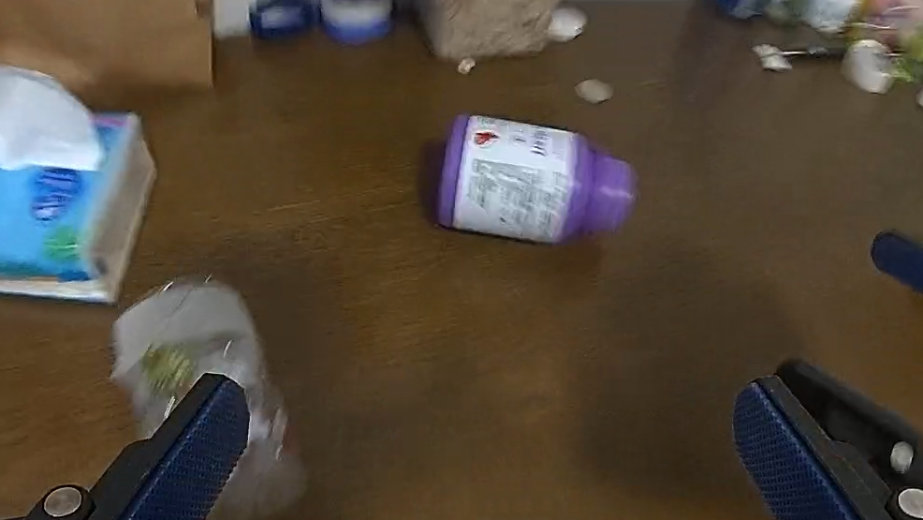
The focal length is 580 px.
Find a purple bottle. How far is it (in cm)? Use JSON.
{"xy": [510, 180], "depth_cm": 29.2}
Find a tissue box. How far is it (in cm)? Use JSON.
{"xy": [36, 230], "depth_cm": 22.6}
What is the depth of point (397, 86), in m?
0.41
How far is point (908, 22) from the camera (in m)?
0.55
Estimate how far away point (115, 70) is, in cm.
34.9
